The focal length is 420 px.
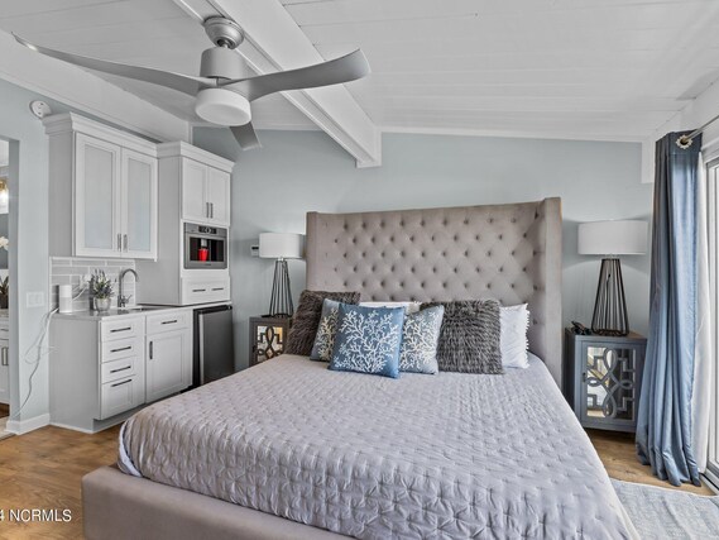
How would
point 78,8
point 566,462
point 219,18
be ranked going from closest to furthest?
1. point 566,462
2. point 219,18
3. point 78,8

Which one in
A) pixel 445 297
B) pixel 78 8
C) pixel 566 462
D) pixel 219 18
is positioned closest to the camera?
pixel 566 462

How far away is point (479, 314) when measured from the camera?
2.76 meters

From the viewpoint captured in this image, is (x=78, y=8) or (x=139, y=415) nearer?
(x=139, y=415)

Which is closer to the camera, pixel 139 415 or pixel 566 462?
pixel 566 462

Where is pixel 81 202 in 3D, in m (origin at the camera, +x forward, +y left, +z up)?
(3.28, 2.17, 0.52)

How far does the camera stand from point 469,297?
3.34 m

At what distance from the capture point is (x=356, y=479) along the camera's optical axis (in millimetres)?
1397

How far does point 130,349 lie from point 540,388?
3036 mm

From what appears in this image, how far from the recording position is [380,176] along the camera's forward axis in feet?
12.8

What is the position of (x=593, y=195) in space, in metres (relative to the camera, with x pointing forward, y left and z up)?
(3.37, -1.89, 0.60)

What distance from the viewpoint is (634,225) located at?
9.76ft

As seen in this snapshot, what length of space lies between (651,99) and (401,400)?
8.11ft

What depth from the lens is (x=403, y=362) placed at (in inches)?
101

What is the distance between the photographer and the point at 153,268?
401cm

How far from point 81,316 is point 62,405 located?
0.73 m

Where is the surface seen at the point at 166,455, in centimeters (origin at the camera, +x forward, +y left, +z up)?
(175, 80, -77)

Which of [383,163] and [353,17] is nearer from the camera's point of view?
[353,17]

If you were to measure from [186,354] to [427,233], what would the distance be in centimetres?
250

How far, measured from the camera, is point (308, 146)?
13.7 ft

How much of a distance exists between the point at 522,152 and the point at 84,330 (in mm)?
3784

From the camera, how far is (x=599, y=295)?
3229mm

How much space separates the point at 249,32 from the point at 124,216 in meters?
2.50
